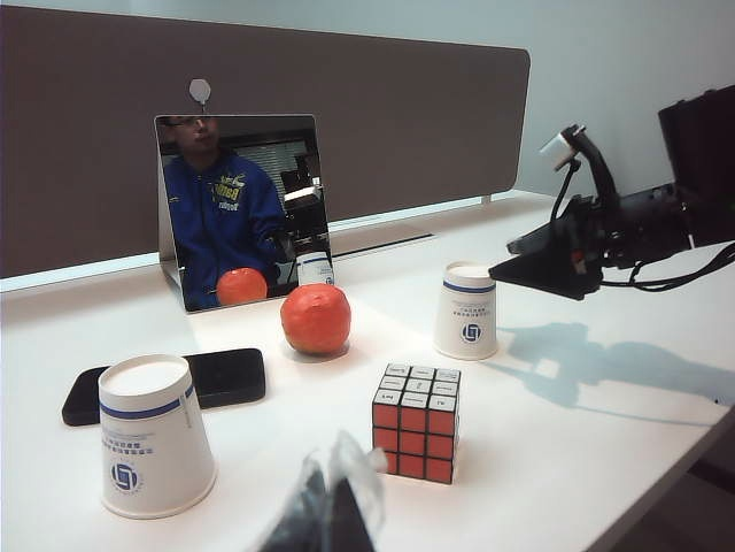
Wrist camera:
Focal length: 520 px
From where the picture was taken, the cup at (159, 470) is about 12.8 inches away.
The distance separating the black phone from the fingertips is 15.8 inches.
The lateral shift required before the jaws line up with the cup at (159, 470) is 5.0 inches to the left.
